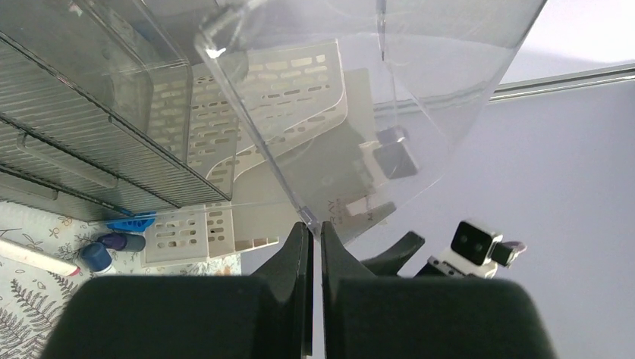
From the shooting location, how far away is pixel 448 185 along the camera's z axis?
2.478 ft

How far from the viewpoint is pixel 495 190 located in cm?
73.6

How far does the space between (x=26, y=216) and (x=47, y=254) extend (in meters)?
0.04

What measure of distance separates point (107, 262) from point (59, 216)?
0.203 ft

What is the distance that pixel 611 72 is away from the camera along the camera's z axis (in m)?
0.72

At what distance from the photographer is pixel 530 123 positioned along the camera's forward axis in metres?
0.75

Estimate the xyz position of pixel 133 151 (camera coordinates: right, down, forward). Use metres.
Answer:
(-0.107, -0.016, 0.191)

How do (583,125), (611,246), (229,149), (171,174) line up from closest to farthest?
(171,174) → (229,149) → (611,246) → (583,125)

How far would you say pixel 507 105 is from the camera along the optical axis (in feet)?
2.53

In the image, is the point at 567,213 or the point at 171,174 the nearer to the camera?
the point at 171,174

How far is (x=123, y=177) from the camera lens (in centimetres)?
22.9

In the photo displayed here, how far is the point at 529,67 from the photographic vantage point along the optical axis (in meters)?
0.70

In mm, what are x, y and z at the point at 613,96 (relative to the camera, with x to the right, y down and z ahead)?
(678, -190, 735)

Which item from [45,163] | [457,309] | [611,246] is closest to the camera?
[457,309]

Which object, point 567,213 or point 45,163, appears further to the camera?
point 567,213

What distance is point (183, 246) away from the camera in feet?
1.32

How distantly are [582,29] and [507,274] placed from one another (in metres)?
0.50

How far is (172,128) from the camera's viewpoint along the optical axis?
13.62 inches

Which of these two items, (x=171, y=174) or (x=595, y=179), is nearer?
(x=171, y=174)

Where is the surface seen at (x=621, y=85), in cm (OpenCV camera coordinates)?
(69.8, -21.7, 73.7)

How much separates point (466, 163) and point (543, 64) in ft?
0.85

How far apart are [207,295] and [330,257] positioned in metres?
0.07
